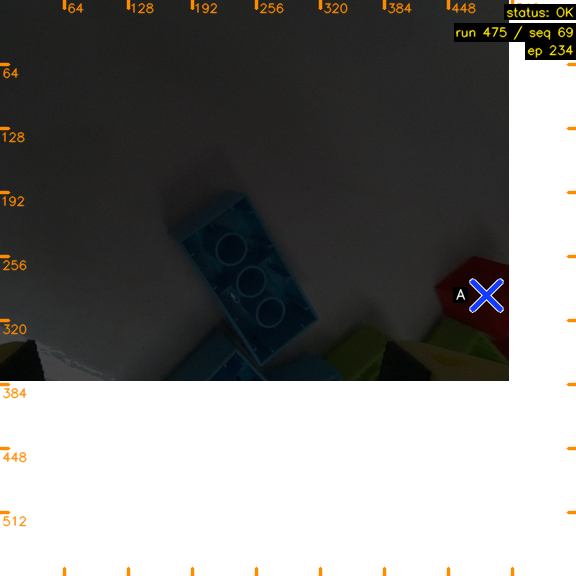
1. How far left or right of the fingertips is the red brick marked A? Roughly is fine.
14 centimeters right.
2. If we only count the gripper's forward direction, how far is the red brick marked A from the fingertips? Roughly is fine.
9 centimeters.
